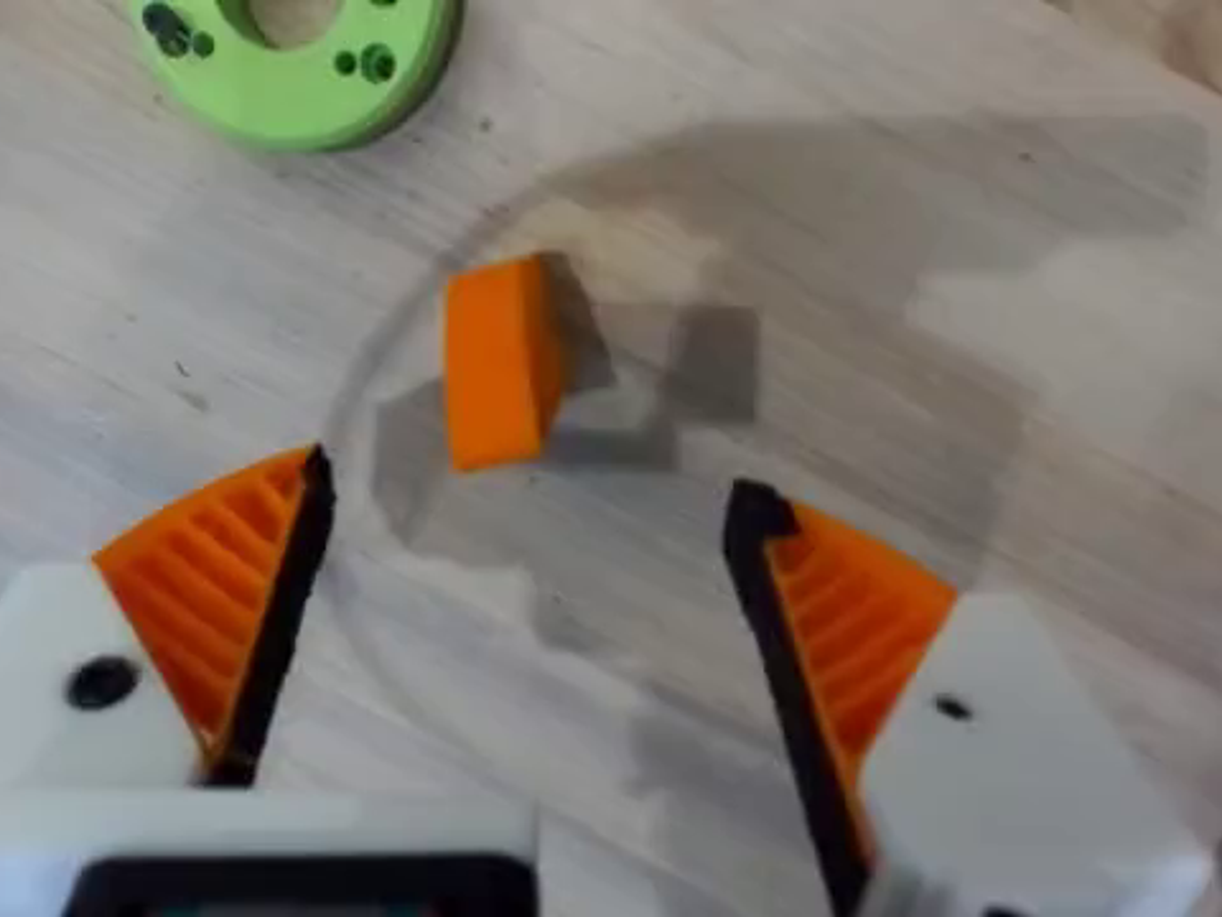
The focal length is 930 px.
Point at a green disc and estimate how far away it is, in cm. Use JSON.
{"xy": [314, 98], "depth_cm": 25.0}
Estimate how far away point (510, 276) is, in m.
0.23
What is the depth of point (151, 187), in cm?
28.2
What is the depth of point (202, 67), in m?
0.25
